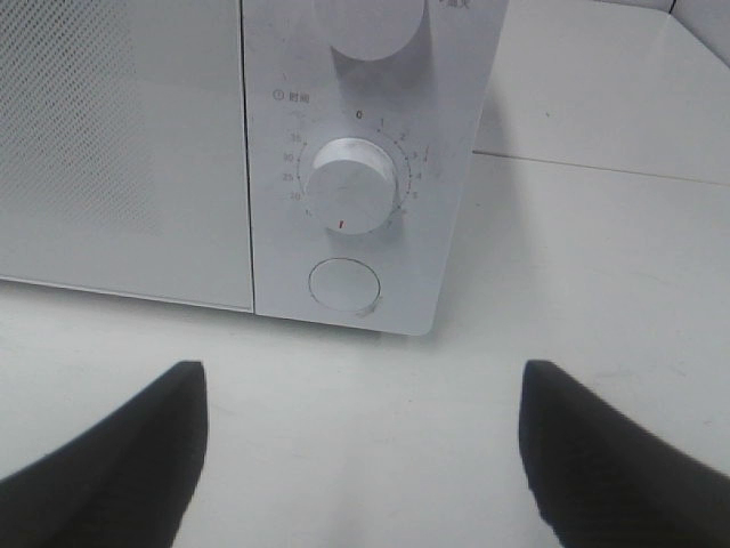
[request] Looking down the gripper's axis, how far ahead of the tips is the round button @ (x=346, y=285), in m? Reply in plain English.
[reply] Looking down the gripper's axis, the fingertips are behind the round button @ (x=346, y=285) by 0.154 m.
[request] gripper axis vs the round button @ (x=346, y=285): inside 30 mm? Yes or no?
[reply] no
